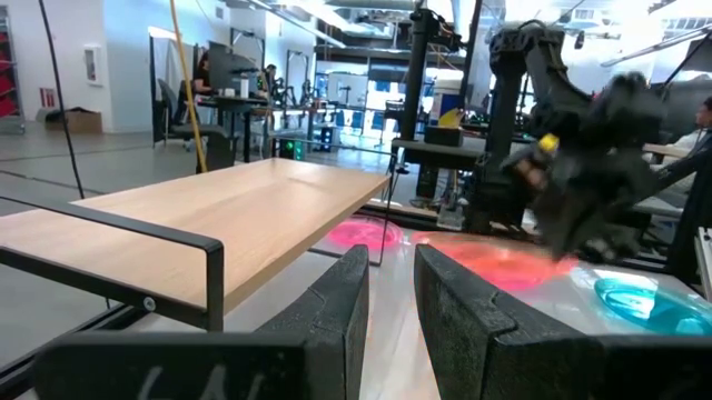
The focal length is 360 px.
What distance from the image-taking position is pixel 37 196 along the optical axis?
2.934 meters

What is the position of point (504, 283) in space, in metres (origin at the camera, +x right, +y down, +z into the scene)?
(0.228, 0.126, 0.563)

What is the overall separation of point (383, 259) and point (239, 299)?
0.426m

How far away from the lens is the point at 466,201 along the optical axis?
0.784 m

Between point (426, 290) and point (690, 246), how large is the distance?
804mm

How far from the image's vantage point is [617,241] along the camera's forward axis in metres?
0.417

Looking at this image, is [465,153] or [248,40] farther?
[248,40]

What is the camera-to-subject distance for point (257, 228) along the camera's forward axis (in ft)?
0.933

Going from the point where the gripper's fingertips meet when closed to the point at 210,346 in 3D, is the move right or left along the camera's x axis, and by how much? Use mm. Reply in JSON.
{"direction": "left", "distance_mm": 25}

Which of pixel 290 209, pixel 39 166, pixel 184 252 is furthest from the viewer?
pixel 39 166

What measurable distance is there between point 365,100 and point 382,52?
2.198 feet

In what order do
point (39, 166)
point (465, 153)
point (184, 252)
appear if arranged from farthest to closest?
1. point (39, 166)
2. point (465, 153)
3. point (184, 252)

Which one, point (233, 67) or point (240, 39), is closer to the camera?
point (233, 67)

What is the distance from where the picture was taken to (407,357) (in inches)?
14.85

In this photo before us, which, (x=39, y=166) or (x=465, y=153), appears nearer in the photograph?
(x=465, y=153)

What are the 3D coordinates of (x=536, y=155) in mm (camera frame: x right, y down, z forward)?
(200, -55, 404)

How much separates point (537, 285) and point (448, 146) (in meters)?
0.632

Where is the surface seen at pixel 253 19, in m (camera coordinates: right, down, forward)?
(-1.412, -2.458, 4.772)

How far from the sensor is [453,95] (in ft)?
4.010

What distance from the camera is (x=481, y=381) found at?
6.1 cm

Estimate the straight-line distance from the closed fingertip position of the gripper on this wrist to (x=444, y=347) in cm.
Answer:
3.5

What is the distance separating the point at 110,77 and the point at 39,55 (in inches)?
37.19

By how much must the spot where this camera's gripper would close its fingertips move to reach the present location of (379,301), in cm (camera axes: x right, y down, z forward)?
(1.8, 11.1, 36.8)

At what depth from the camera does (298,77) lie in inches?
192.64

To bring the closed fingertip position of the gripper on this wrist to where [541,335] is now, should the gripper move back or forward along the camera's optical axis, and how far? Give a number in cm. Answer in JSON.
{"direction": "back", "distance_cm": 5.3}

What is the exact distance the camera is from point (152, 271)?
0.668 ft

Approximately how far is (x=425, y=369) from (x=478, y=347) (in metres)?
0.336
